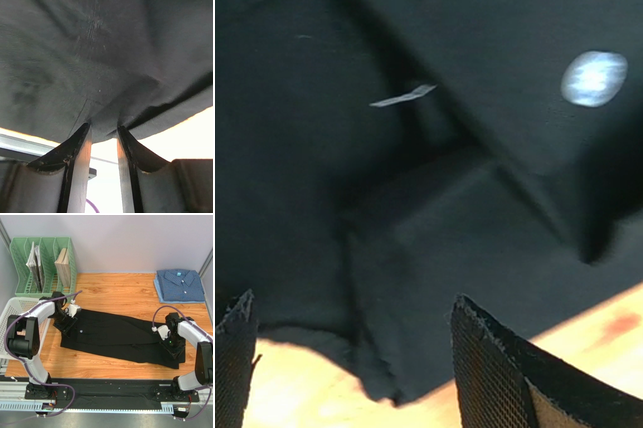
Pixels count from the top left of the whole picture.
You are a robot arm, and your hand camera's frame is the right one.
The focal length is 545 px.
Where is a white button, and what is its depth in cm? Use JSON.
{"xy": [593, 77], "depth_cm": 13.2}
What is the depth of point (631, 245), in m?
0.180
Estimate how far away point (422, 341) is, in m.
0.191
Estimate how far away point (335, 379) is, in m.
0.202
